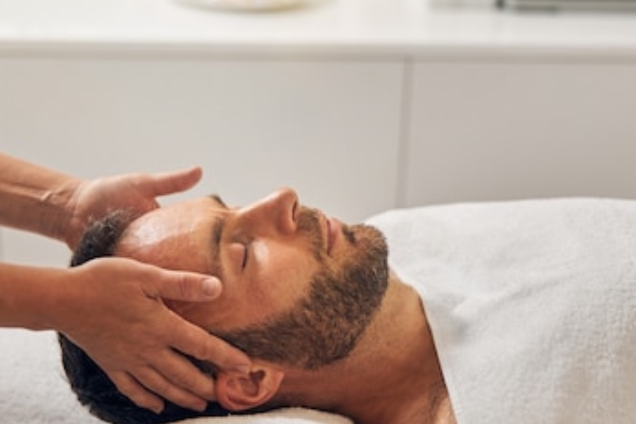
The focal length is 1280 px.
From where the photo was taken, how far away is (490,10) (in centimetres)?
249

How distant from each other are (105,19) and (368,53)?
0.50m

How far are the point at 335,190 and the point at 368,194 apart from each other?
0.20 ft

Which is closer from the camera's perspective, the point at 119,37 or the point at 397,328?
the point at 397,328

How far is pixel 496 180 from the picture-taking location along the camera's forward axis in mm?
2317

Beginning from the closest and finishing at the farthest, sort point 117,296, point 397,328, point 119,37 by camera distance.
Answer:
1. point 117,296
2. point 397,328
3. point 119,37

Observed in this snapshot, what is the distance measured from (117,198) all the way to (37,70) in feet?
2.67

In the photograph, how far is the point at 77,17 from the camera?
7.93ft

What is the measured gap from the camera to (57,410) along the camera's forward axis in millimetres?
1473

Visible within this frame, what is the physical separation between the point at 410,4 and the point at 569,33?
372mm

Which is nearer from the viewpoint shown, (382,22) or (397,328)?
(397,328)

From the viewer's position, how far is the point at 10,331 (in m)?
1.63

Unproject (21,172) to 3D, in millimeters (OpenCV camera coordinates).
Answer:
(-338, -45, 1470)

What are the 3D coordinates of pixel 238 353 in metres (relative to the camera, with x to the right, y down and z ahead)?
(-0.08, 0.14, 1.26)

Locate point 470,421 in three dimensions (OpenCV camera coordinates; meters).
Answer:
(0.15, 0.21, 1.27)

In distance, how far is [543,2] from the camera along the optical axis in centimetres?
246

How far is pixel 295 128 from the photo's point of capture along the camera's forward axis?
2259 mm

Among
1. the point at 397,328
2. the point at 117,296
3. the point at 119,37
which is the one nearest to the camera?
the point at 117,296

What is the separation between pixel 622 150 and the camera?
7.58 feet

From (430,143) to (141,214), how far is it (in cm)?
98

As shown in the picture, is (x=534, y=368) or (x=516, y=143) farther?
(x=516, y=143)

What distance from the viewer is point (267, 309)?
50.8 inches

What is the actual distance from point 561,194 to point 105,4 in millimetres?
947
